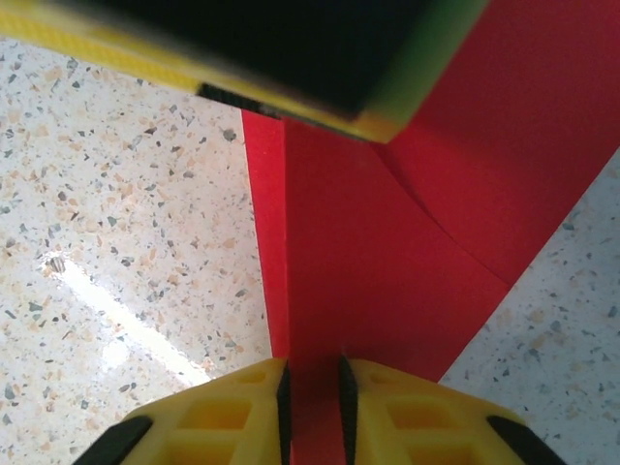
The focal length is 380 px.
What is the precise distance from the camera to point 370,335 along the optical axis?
0.327 feet

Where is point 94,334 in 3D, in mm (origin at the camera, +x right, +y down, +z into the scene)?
(-62, 28, 108)

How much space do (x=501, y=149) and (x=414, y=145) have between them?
0.079ft

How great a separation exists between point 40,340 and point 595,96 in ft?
0.56

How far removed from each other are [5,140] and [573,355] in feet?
0.57

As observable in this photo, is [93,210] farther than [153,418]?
Yes

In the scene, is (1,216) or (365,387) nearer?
(365,387)

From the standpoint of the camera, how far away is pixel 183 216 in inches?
4.25

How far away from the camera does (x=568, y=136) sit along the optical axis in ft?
0.34

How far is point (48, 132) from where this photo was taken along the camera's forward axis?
110mm

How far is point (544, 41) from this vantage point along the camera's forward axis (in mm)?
103

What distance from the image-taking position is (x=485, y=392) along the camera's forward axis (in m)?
0.10

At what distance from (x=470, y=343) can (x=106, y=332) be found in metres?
0.10

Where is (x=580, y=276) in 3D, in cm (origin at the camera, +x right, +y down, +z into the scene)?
(7.5, 1.1, 10.4)

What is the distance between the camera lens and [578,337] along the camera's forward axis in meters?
0.10

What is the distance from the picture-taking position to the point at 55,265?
0.11 m

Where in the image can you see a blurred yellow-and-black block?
(291, 48)
